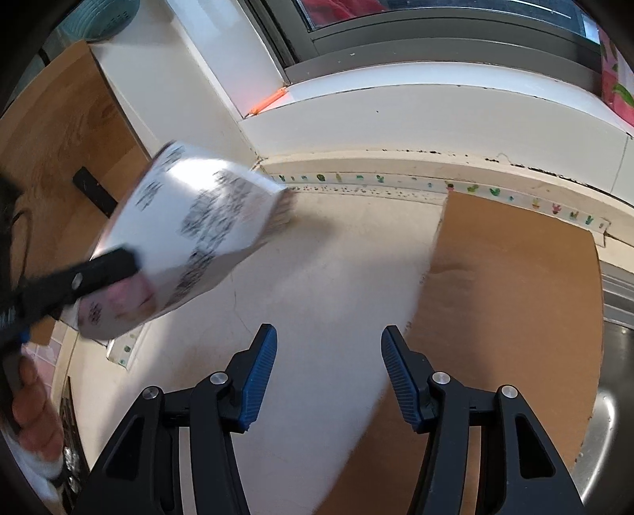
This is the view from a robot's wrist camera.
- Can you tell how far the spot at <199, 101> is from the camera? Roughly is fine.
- That's 0.21 m.
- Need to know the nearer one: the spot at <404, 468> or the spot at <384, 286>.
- It looks like the spot at <404, 468> is nearer.
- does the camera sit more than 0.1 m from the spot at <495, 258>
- Yes.
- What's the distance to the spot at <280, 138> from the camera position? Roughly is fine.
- It's about 0.27 m away.
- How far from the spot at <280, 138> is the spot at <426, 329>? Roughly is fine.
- ~0.26 m
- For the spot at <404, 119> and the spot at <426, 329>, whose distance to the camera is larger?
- That's the spot at <404, 119>.
